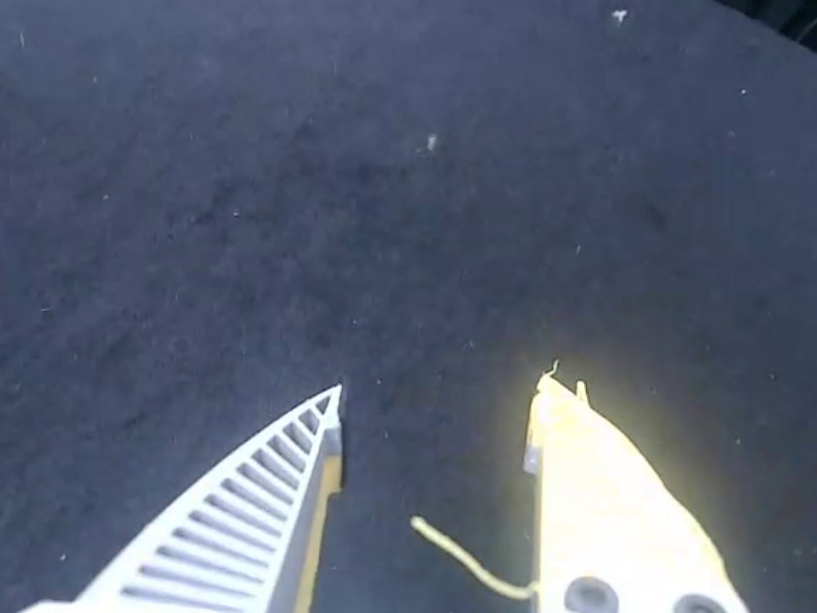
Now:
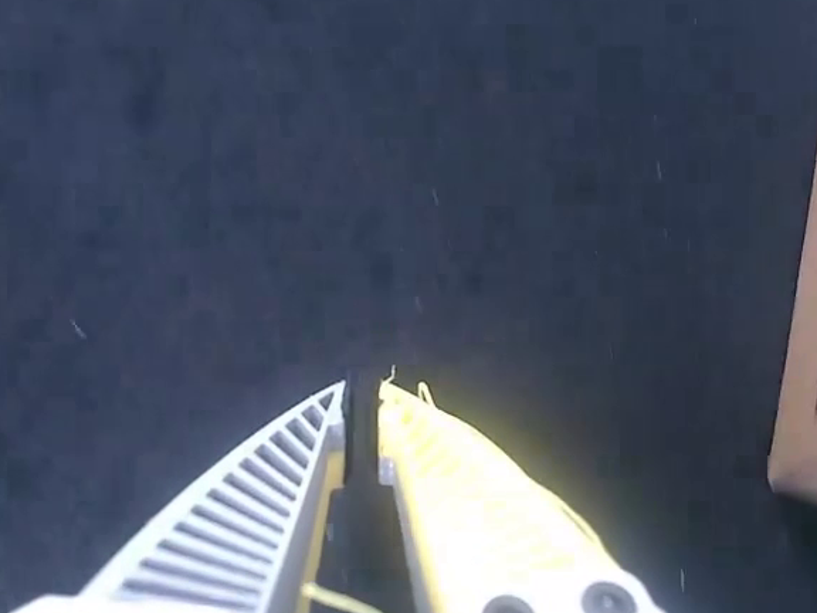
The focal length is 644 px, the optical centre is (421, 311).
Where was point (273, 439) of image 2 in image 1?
on the gripper
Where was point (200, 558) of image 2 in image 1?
on the gripper
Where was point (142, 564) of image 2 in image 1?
on the gripper
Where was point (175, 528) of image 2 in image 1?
on the gripper
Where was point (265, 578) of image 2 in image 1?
on the gripper
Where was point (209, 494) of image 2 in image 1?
on the gripper
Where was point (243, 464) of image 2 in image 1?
on the gripper
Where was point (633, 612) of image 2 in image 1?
on the gripper
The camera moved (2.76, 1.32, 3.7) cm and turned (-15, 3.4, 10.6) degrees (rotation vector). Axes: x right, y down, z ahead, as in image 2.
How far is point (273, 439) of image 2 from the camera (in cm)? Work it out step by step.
Same point in image 1: it moves with the camera, so can't triangulate
Depth by eye ≈ 11.5 cm
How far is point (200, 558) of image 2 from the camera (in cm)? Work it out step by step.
Same point in image 1: it moves with the camera, so can't triangulate
Depth by eye ≈ 8.7 cm
